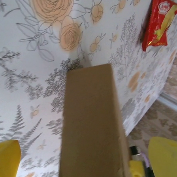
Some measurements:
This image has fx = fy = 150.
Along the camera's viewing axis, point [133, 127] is 76.5 centimeters out.
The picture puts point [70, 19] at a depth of 13.9 centimeters.
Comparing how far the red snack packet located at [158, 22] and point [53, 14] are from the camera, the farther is the red snack packet located at [158, 22].
